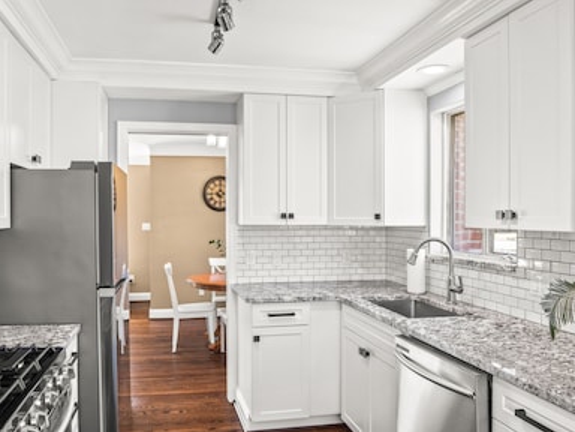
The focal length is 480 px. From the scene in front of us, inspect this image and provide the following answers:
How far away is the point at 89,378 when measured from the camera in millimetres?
2384

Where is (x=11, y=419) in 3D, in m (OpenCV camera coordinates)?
(-0.75, 0.55, 1.23)

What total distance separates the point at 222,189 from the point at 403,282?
3768 mm

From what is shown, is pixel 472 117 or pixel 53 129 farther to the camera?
pixel 53 129

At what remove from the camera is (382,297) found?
10.7ft

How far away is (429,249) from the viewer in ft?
11.6

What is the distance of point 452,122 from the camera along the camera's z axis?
11.6 feet

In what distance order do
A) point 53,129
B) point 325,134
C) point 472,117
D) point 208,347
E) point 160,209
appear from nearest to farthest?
point 472,117, point 53,129, point 325,134, point 208,347, point 160,209

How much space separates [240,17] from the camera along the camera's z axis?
2.54 m

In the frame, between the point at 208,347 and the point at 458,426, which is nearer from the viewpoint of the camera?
the point at 458,426

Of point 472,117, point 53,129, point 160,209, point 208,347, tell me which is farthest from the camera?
point 160,209

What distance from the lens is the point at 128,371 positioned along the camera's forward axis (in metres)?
2.91

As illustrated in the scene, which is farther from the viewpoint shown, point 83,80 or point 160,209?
point 160,209

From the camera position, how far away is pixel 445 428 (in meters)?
2.12

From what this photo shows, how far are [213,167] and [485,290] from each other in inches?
186

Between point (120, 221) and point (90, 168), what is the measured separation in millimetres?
460

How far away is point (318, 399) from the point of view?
335 centimetres

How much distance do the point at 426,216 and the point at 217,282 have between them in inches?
91.1

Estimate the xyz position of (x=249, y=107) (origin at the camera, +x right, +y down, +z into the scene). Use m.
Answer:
(-0.30, -0.82, 3.54)

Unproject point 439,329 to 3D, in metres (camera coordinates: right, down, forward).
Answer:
(0.71, 0.53, 2.36)

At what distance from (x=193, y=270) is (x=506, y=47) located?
17.8 feet

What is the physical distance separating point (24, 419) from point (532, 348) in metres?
1.92

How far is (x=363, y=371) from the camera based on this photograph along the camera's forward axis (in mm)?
3044
